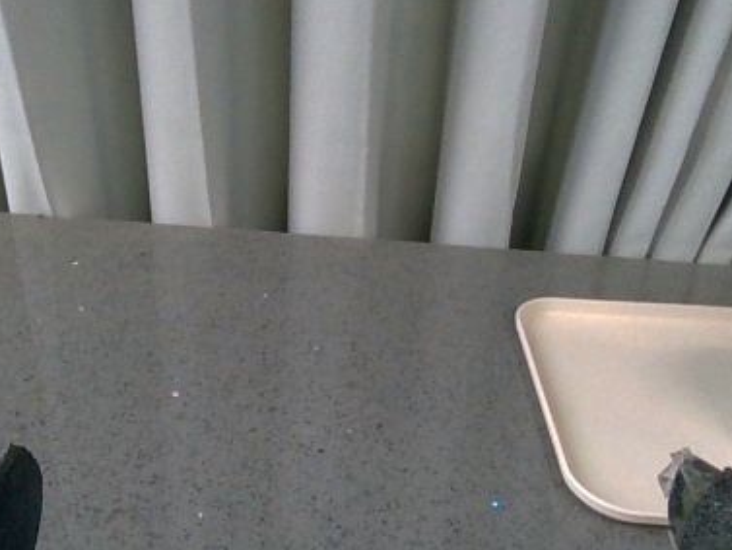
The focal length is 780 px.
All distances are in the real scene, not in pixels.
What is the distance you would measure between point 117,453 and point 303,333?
0.174m

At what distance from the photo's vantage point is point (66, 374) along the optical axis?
0.495 m

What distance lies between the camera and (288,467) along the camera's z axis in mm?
435

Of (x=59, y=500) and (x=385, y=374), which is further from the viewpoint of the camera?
(x=385, y=374)

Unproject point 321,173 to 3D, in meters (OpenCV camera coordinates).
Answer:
(-0.040, -0.088, 0.685)

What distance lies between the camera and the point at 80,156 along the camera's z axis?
69.0 cm

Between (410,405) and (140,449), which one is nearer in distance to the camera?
(140,449)

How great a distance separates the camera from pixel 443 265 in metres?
0.674

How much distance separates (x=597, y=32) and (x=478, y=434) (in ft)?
1.141

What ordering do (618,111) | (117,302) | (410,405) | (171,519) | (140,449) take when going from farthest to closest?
(618,111) → (117,302) → (410,405) → (140,449) → (171,519)

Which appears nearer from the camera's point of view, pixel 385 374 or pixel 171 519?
pixel 171 519

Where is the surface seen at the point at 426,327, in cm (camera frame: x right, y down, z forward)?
(4.3, 3.9, 58.4)

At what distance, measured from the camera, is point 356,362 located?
0.535 m

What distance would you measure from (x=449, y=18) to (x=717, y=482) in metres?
0.597

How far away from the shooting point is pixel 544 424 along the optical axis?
0.491 metres

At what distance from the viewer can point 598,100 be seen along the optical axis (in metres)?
0.650

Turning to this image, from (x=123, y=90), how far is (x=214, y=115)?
0.093 metres

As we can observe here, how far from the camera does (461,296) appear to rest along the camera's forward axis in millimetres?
631

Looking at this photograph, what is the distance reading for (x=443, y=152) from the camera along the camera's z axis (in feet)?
2.290

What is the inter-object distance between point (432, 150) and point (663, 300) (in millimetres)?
230

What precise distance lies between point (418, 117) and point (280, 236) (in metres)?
0.159

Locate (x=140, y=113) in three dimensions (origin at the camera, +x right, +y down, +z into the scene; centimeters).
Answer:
(-20.3, -14.5, 68.6)

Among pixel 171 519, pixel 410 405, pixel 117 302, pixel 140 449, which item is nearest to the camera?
pixel 171 519
